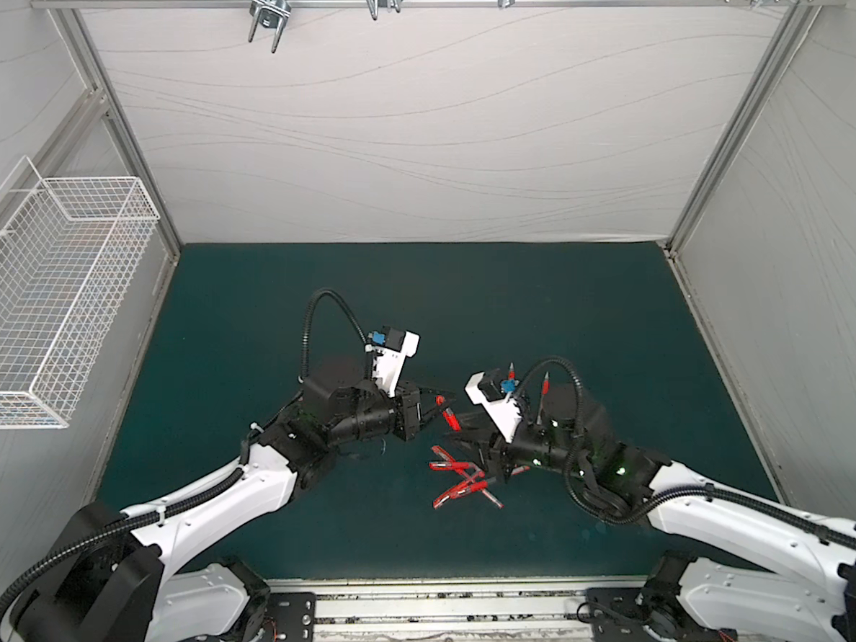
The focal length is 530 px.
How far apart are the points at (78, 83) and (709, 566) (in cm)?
120.5
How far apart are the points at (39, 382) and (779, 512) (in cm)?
75.0
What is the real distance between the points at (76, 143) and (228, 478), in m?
0.64
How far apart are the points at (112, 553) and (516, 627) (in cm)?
56.7
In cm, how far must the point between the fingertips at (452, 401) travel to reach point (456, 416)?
2.3
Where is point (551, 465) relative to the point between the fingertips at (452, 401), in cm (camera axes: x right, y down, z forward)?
11.7, 6.0, -9.8
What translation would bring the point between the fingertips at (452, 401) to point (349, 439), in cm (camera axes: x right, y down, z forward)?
-13.9, 3.2, -8.4
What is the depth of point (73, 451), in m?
0.88
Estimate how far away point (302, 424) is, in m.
0.65
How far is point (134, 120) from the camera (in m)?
1.01
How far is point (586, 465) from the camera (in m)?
0.62
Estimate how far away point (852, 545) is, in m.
0.45
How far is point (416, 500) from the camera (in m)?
0.86
